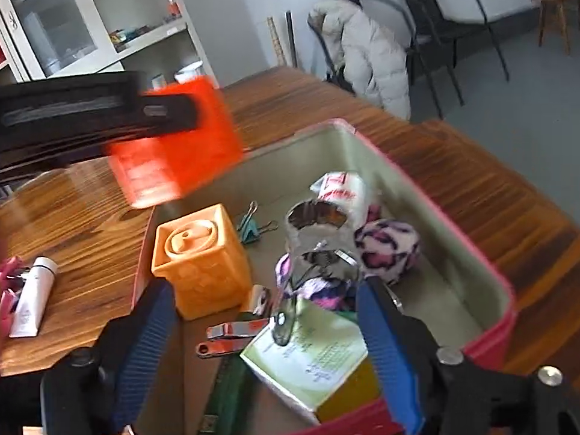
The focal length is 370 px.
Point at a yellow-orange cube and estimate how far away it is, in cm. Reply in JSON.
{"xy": [203, 258], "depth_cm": 23.1}
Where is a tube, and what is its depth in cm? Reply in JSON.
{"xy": [34, 294], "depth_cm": 32.7}
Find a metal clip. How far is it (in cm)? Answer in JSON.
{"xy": [317, 240], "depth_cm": 19.1}
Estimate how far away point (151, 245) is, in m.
0.259
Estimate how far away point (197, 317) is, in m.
0.252
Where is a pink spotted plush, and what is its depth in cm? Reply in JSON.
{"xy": [386, 243], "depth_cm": 20.0}
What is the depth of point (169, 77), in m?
1.910
